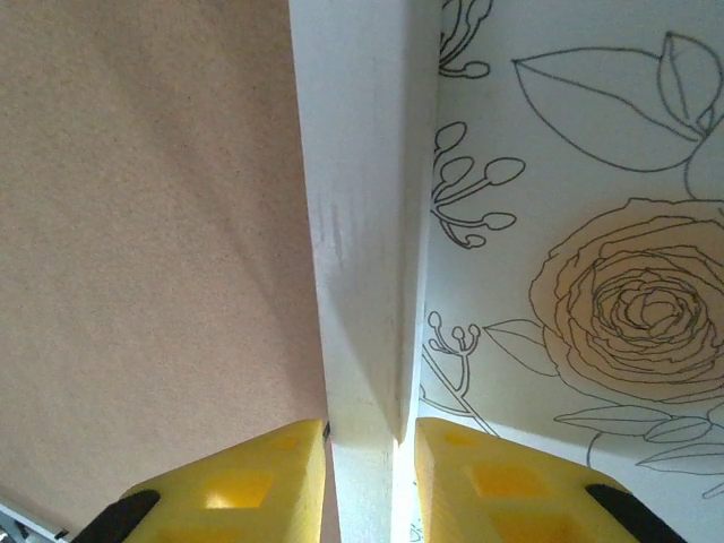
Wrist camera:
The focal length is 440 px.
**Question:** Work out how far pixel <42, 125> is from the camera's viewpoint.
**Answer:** I'd say 10.4 cm.

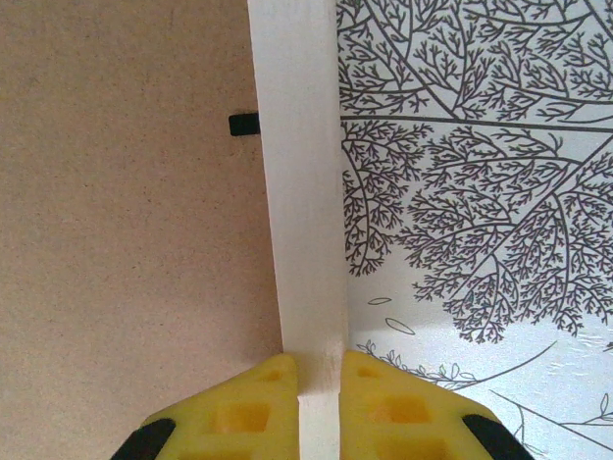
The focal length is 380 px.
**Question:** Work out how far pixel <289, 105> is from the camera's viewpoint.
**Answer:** I'd say 7.7 cm.

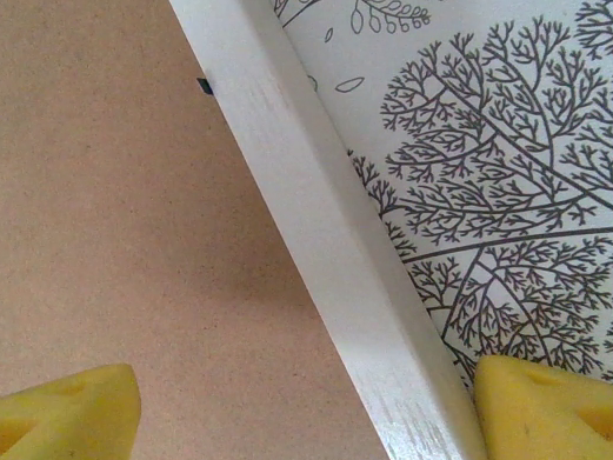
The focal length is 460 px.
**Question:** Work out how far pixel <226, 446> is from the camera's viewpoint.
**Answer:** I'd say 13.4 cm.

